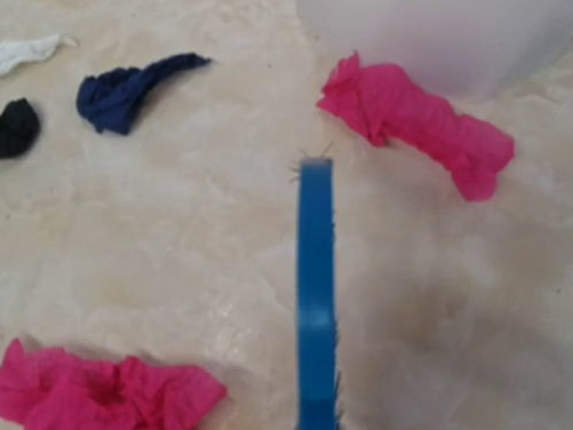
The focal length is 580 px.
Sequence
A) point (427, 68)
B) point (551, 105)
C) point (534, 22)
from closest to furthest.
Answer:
point (534, 22) → point (427, 68) → point (551, 105)

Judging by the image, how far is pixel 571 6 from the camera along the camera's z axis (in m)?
0.230

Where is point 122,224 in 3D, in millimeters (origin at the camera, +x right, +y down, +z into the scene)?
(-76, 5, 265)

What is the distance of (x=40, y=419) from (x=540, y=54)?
0.922ft

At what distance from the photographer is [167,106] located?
11.56 inches

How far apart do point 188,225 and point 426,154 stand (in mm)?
119

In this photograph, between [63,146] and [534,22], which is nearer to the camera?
[534,22]

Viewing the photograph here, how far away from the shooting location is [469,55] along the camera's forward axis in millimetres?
255

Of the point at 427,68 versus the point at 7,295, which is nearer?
the point at 7,295

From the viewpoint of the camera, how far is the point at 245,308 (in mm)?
247

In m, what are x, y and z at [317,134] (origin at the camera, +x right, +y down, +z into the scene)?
(0.015, -0.040, 0.286)

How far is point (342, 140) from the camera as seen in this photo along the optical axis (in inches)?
11.18

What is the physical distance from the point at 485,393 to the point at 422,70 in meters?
0.153

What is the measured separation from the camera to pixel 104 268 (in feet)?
0.838

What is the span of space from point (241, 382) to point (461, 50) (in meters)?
0.175

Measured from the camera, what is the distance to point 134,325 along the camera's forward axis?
244mm

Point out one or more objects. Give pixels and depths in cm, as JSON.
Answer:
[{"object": "pink scrap", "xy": [416, 126], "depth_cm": 27.6}]

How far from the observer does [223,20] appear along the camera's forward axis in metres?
0.320
